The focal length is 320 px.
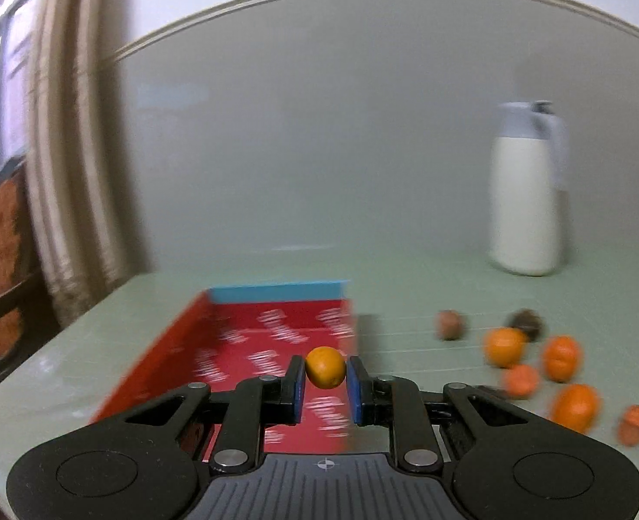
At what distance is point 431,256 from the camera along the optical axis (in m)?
0.552

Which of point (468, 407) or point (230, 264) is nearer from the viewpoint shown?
point (468, 407)

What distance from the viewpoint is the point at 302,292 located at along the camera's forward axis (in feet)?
1.130

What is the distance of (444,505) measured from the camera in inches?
1.64

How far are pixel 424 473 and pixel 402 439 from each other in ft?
0.042

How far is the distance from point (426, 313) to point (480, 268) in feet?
0.580

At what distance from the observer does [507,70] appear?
0.427 metres

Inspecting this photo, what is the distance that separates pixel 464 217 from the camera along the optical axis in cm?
53.5

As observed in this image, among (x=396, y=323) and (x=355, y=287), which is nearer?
(x=396, y=323)

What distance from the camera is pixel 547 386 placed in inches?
8.88

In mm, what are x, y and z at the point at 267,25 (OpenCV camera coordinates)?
(-97, -434, 477)

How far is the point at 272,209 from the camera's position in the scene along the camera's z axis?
1.964 feet

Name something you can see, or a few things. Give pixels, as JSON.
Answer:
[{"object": "beige curtain", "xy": [53, 169]}]

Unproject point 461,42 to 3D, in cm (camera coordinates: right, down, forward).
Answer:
(24.1, -38.3, 42.9)

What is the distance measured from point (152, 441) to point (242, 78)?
0.606 m

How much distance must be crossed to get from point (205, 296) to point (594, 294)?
1.762 feet

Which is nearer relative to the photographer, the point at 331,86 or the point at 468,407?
the point at 468,407

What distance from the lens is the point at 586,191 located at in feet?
1.511
